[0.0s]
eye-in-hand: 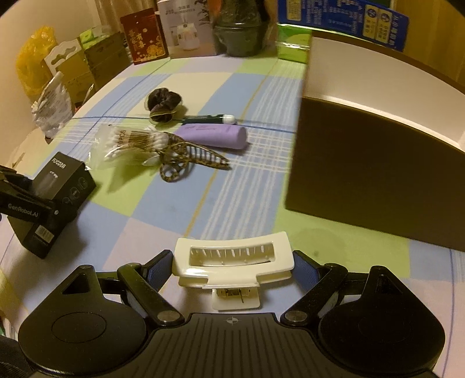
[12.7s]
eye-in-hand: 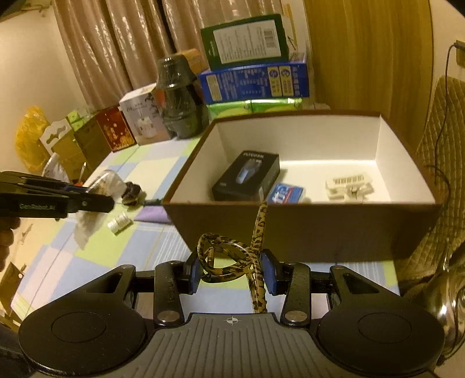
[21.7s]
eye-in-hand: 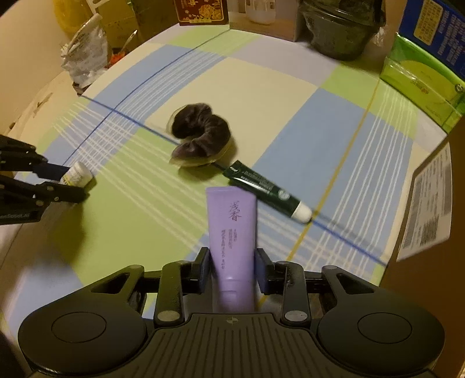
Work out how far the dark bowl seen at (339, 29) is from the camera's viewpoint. 20.8 cm.
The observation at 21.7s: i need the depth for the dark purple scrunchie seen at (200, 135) 18.9 cm.
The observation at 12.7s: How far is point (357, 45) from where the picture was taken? 47.5 cm.
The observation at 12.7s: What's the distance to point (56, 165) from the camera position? 99.9 cm.
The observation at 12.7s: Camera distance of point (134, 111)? 60.8 cm.
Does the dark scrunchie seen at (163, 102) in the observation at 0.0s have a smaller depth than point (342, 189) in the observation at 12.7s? Yep.
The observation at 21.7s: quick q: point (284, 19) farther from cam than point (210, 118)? Yep.
